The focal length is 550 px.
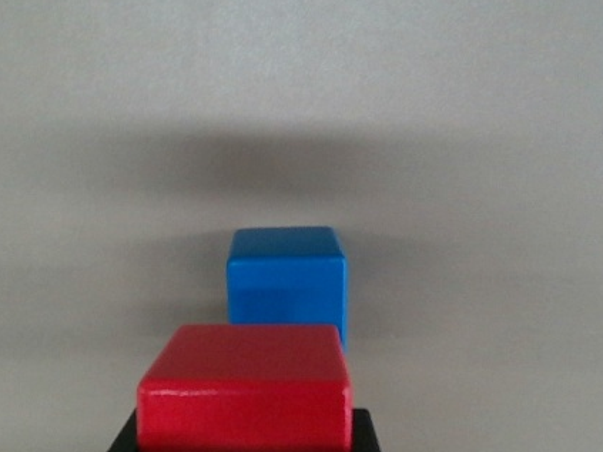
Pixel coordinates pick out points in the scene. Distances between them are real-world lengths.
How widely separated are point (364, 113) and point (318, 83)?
0.083 feet

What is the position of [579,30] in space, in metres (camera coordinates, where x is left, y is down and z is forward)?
(-0.127, -0.089, 0.255)

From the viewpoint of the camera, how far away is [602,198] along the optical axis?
0.904 feet

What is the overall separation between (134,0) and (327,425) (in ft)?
0.66

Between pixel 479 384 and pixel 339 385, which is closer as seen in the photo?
pixel 339 385

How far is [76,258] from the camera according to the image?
0.881 ft

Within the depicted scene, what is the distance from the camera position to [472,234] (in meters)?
0.28

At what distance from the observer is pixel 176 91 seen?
252mm

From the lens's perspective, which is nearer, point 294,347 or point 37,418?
point 294,347

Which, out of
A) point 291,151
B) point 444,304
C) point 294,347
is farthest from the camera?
point 444,304

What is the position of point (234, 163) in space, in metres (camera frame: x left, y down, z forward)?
(0.032, -0.030, 0.261)

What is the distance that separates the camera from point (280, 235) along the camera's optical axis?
25.7 centimetres

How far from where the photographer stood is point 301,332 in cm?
17.2

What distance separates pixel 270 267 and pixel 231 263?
1.6cm

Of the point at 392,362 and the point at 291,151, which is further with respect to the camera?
the point at 392,362

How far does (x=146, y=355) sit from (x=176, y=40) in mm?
156

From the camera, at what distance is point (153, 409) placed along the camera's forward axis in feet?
0.43

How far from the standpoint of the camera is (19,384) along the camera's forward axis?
28.3 cm

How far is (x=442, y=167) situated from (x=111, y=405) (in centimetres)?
21.0

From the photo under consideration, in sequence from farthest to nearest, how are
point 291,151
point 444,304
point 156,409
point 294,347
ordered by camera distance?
point 444,304 → point 291,151 → point 294,347 → point 156,409

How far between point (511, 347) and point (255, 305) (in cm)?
14.8

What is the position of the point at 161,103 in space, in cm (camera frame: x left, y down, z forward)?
(6.4, -5.6, 25.3)

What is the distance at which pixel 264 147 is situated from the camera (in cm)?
26.0
